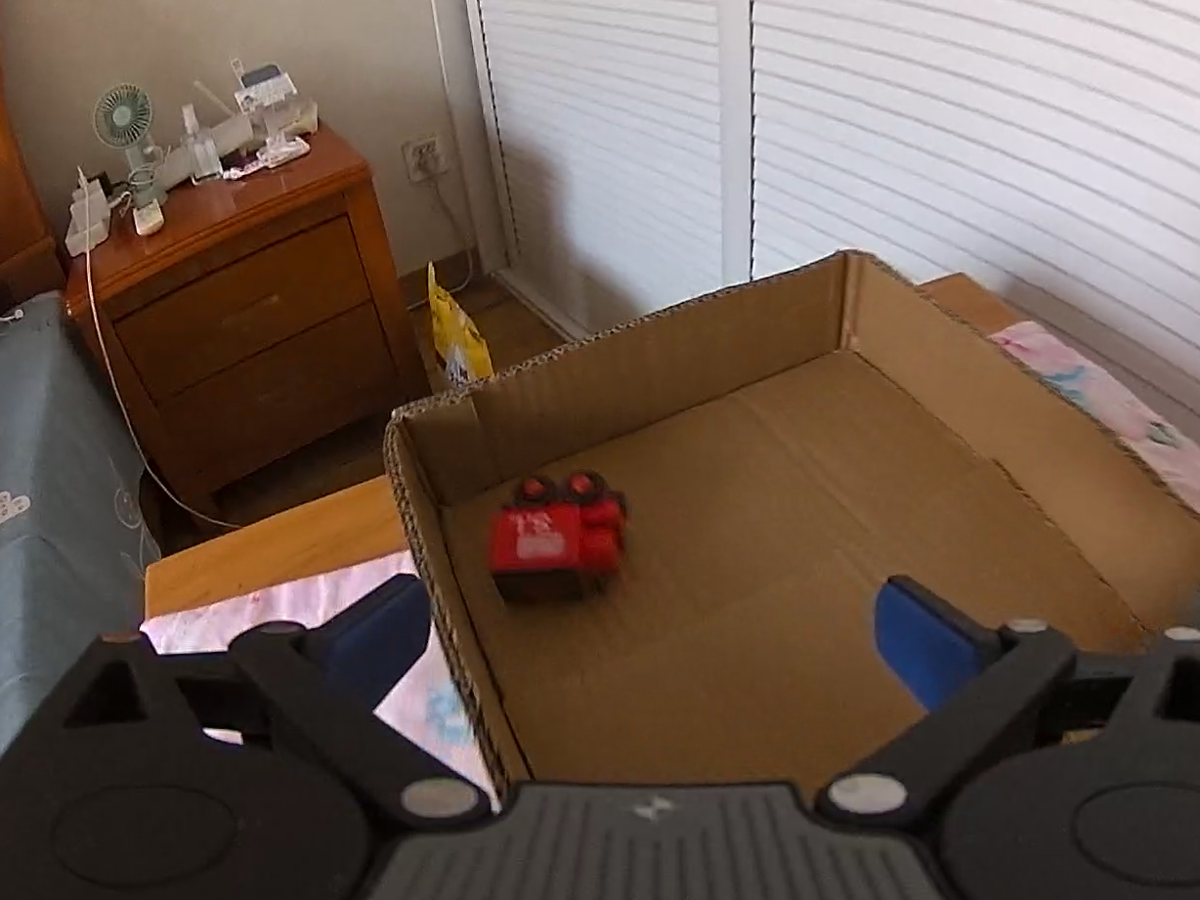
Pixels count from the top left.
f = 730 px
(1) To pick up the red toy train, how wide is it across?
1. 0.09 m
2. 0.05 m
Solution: 2
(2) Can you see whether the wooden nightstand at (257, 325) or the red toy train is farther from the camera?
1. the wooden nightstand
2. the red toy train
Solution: 1
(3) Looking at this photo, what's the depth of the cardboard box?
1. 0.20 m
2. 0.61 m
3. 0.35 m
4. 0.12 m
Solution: 3
